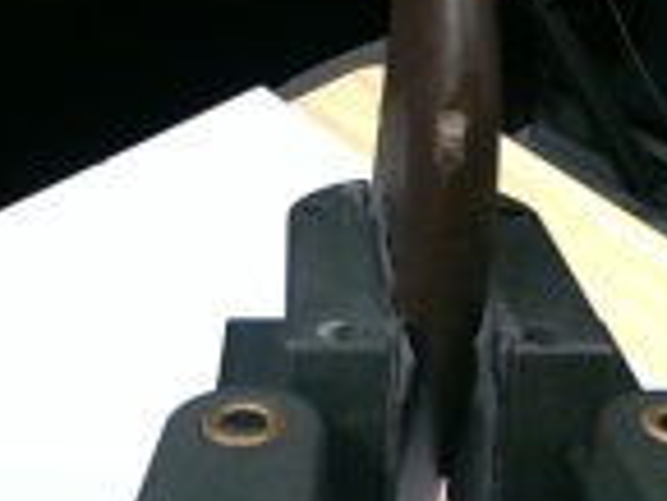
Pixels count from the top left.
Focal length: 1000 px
I need to know: is the spatula seen at (439, 71) nearer the camera than the surface at (121, 89) is? Return a boolean.
true

Guess how far the surface at (411, 190) is from the lens. Use mm. A rough figure will do.
around 82 millimetres

How far into the scene is the surface at (508, 356), counting from the camera, in mm? A rough figure will do.
around 77 millimetres

What's the range from the camera to the surface at (16, 25), in mm? A rough figure will do.
around 1138 millimetres

What depth would a depth sensor at the camera report for the surface at (338, 11), in mm? A rough figure will do.
around 1409 millimetres

For the surface at (568, 199) and the surface at (62, 153), which is farther from the camera?
the surface at (62, 153)

